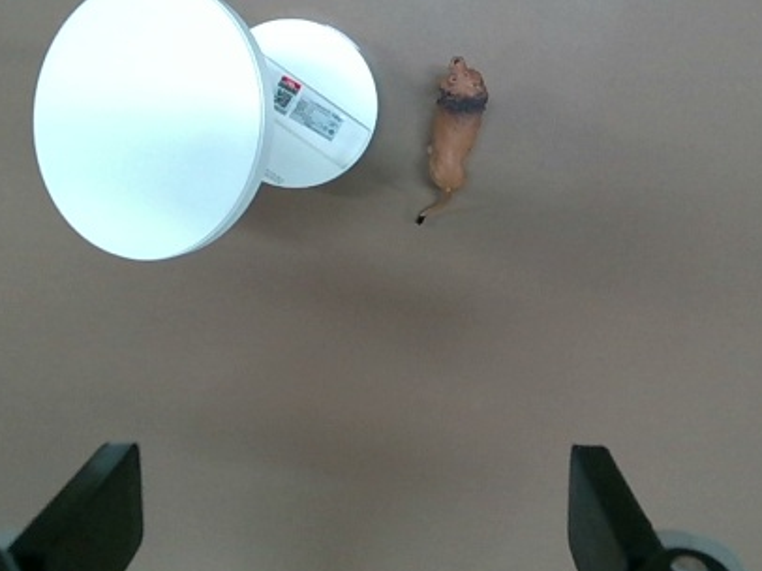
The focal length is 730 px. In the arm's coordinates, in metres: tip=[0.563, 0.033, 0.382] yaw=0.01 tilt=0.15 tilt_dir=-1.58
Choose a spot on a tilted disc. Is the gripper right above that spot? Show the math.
Tilted disc: pixel (149, 119)
Spot straight below the gripper: (390, 148)
Error right in the image ~ -0.090 m
Error up in the image ~ 0.060 m
Image right, in the arm's axes = (cos(yaw), sin(yaw)) = (cos(0.01), sin(0.01)) = (1.000, 0.010)
Image up, in the arm's axes = (-sin(yaw), cos(yaw)) = (-0.010, 1.000)
Move = error right * image right + error up * image up = -0.090 * (1.000, 0.010) + 0.060 * (-0.010, 1.000) = (-0.091, 0.059) m
Target = tip + move = (0.563, 0.033) + (-0.091, 0.059) = (0.472, 0.092) m
Length of the move = sqrt((-0.091)**2 + 0.059**2) = 0.108 m
Lined up (within 0.02 m)? 0.108 >= 0.02, so no
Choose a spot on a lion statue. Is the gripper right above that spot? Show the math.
Lion statue: pixel (449, 139)
Spot straight below the gripper: (390, 148)
Error right in the image ~ 0.041 m
Error up in the image ~ 0.015 m
Image right, in the arm's axes = (cos(yaw), sin(yaw)) = (cos(0.01), sin(0.01)) = (1.000, 0.010)
Image up, in the arm's axes = (-sin(yaw), cos(yaw)) = (-0.010, 1.000)
Move = error right * image right + error up * image up = 0.041 * (1.000, 0.010) + 0.015 * (-0.010, 1.000) = (0.041, 0.015) m
Target = tip + move = (0.563, 0.033) + (0.041, 0.015) = (0.604, 0.048) m
Length of the move = sqrt(0.041**2 + 0.015**2) = 0.044 m
Lined up (within 0.02 m)? 0.044 >= 0.02, so no
